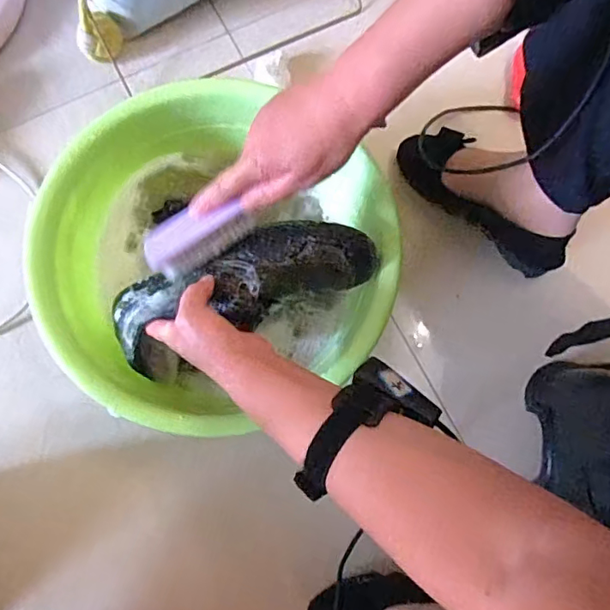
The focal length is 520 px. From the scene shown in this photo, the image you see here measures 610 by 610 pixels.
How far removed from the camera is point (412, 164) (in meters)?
0.651

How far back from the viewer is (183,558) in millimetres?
612

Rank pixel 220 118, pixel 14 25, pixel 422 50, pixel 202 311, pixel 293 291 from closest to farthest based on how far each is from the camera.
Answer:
pixel 422 50 < pixel 202 311 < pixel 293 291 < pixel 220 118 < pixel 14 25

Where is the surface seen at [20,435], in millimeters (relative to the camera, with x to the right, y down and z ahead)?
(-336, 154, 597)

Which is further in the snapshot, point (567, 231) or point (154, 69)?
point (154, 69)

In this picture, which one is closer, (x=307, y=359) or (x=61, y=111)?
(x=307, y=359)

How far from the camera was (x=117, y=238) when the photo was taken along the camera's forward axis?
1.898 feet

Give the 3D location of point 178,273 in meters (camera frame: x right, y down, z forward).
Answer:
(-0.113, -0.028, 0.455)

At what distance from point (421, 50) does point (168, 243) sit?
24.4 cm

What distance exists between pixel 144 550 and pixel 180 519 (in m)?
0.054

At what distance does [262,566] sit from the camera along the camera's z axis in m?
0.629

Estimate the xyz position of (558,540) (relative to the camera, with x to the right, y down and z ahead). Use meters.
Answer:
(0.125, 0.116, 0.263)

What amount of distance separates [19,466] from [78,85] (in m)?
0.490

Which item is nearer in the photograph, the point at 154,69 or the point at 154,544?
the point at 154,544

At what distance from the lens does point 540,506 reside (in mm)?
287

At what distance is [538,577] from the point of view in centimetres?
24.6

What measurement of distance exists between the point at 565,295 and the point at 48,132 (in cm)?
69.2

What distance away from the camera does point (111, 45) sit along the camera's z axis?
2.205ft

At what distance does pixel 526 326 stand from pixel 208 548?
47.6cm

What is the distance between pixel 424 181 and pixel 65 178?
1.328 feet

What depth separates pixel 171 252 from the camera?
1.450ft

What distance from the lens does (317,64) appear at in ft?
2.362

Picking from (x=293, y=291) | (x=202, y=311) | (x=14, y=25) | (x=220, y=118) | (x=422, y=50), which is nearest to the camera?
(x=422, y=50)
